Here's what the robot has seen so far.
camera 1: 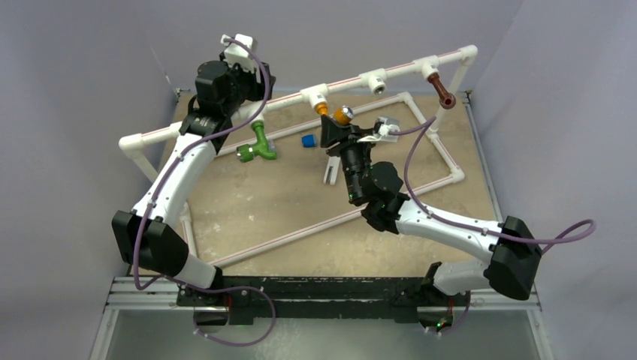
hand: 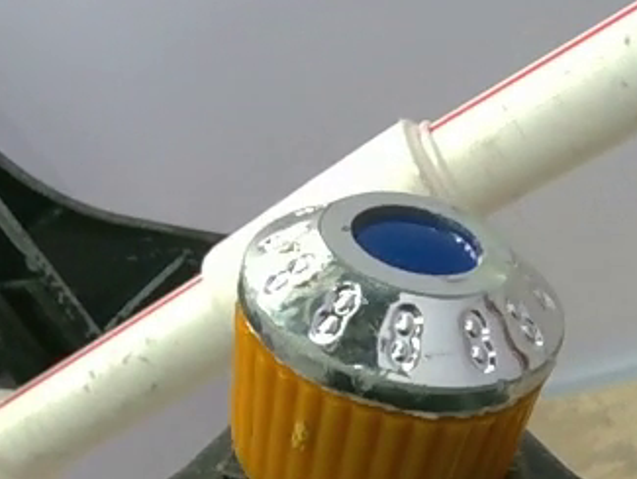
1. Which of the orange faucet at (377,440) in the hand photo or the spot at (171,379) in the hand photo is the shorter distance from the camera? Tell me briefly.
It looks like the orange faucet at (377,440) in the hand photo is nearer.
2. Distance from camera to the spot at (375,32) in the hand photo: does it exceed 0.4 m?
yes
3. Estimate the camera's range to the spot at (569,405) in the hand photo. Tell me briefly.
0.698 m from the camera.
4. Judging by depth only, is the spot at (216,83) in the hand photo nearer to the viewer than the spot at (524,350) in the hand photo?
no
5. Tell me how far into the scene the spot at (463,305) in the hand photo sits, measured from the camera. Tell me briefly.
It's roughly 0.093 m from the lens.
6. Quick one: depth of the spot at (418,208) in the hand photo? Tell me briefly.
I'd estimate 0.108 m.
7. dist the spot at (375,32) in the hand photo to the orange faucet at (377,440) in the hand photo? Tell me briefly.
Close to 0.561 m.
